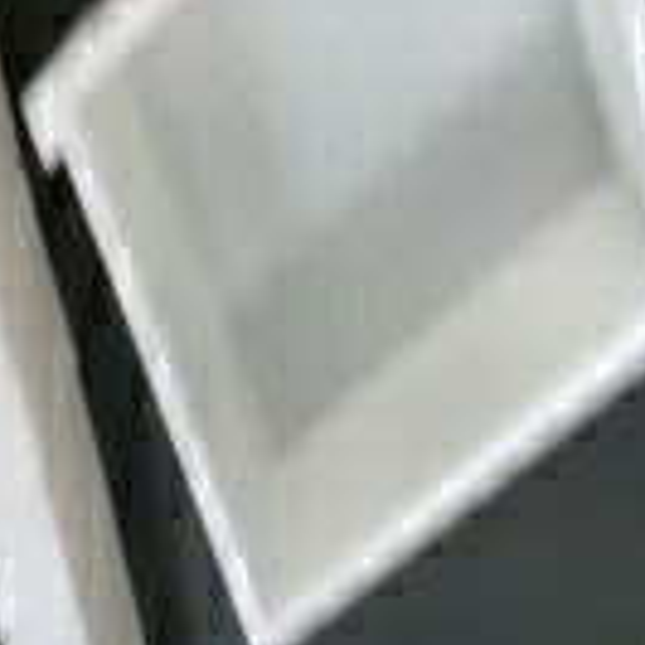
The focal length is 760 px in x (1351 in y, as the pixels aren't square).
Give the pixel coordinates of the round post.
I can't see the round post here.
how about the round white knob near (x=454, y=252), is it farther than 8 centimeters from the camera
I can't answer that: there isn't a round white knob in the photo.
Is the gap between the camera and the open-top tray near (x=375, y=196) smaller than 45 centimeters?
yes
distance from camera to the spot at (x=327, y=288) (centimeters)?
roughly 20.0 centimeters
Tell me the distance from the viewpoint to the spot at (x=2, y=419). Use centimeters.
roughly 17.4 centimeters
